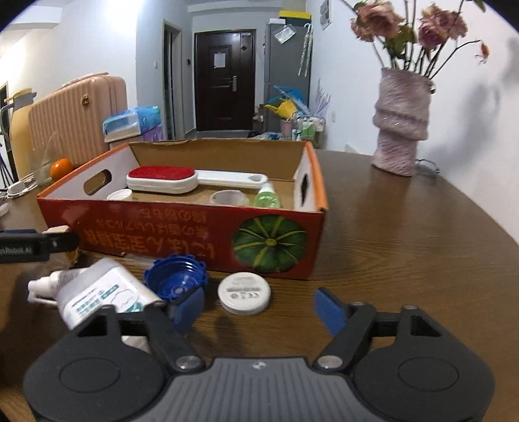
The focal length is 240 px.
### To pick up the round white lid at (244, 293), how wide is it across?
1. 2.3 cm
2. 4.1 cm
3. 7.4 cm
2.

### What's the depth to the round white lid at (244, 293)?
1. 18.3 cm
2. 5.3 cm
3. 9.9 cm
1.

